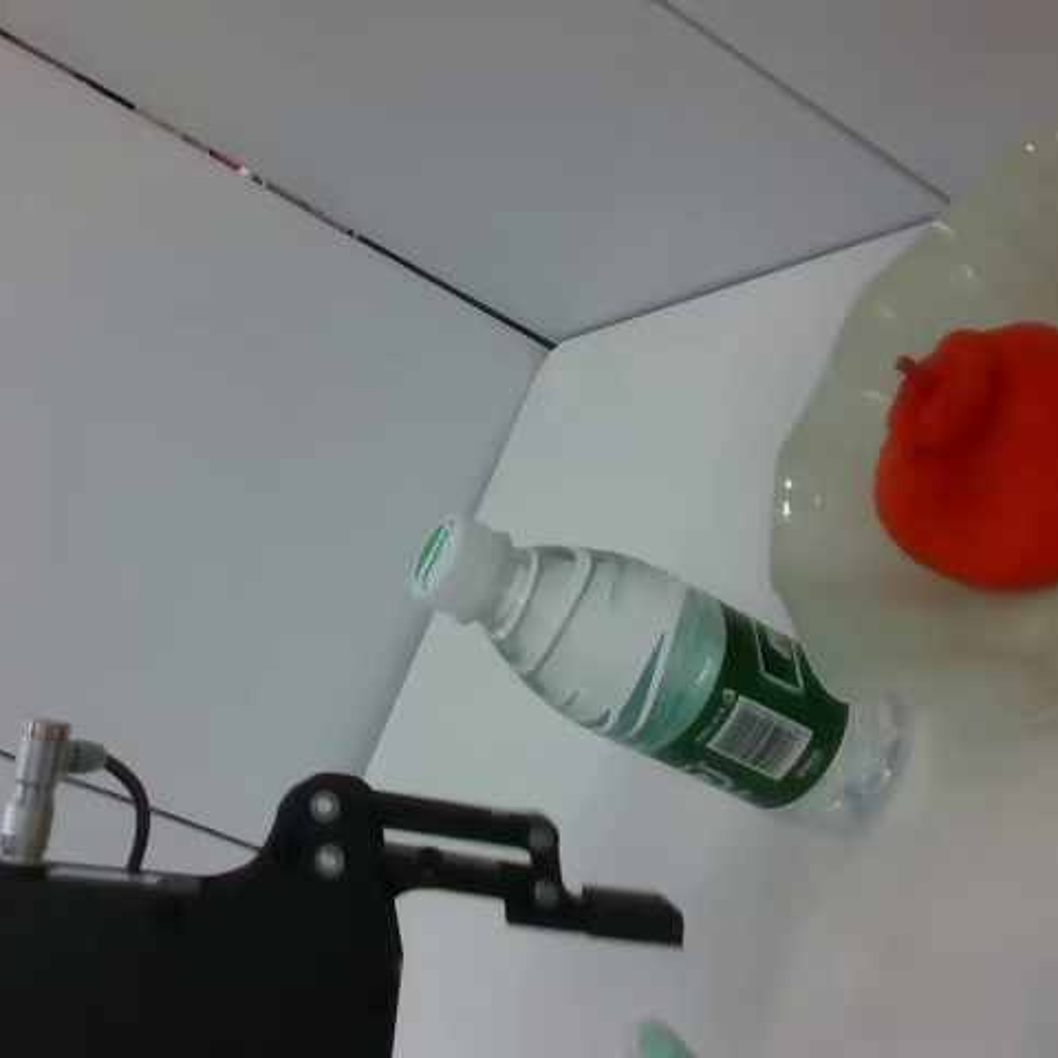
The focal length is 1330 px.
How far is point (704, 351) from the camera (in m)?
0.74
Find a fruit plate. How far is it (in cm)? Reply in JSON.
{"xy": [1030, 247], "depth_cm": 47.4}
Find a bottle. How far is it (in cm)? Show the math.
Location: (638, 655)
Opposite edges: (423, 549), (890, 782)
Apparent size = √((890 - 423)² + (782 - 549)²) = 522 px
True size ≈ 18.3 cm
Distance from the camera = focal length × true size / apparent size = 1330 × 18.3 / 522 = 46.6 cm
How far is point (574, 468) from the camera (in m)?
0.82
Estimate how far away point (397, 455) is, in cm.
92.4
